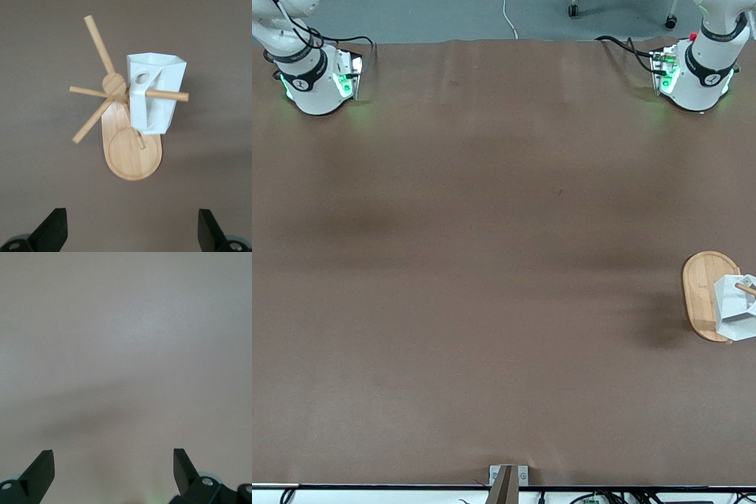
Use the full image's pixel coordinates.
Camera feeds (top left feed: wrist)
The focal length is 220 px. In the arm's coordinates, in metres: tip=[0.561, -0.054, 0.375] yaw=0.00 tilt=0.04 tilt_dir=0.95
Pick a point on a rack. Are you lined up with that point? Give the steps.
Rack: at (134, 158)
Where the gripper would land: (138, 156)
Error right in the picture ≈ -0.011 m
Error up in the picture ≈ -0.007 m
Picture right, in the arm's axes = (cos(yaw), sin(yaw)) = (cos(0.00), sin(0.00)) = (1.000, 0.000)
Picture up, in the arm's axes = (-sin(yaw), cos(yaw)) = (0.000, 1.000)
Move = error right × picture right + error up × picture up = -0.011 × (1.000, 0.000) + (-0.007) × (0.000, 1.000) = (-0.011, -0.007) m
New position = tip + move = (0.561, -0.054) + (-0.011, -0.007) = (0.550, -0.061) m
Distance to move = √((-0.011)² + (-0.007)²) = 0.013 m
Lined up (within 0.02 m)? 0.013 < 0.02, so yes
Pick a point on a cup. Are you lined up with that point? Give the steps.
Cup: at (156, 109)
Where the gripper would land: (138, 156)
Error right in the picture ≈ 0.028 m
Error up in the picture ≈ 0.091 m
Picture right, in the arm's axes = (cos(yaw), sin(yaw)) = (cos(0.00), sin(0.00)) = (1.000, 0.000)
Picture up, in the arm's axes = (-sin(yaw), cos(yaw)) = (0.000, 1.000)
Move = error right × picture right + error up × picture up = 0.028 × (1.000, 0.000) + 0.091 × (0.000, 1.000) = (0.028, 0.091) m
New position = tip + move = (0.561, -0.054) + (0.028, 0.091) = (0.589, 0.037) m
Distance to move = √(0.028² + 0.091²) = 0.095 m
Lined up (within 0.02 m)? 0.095 ≥ 0.02, so no
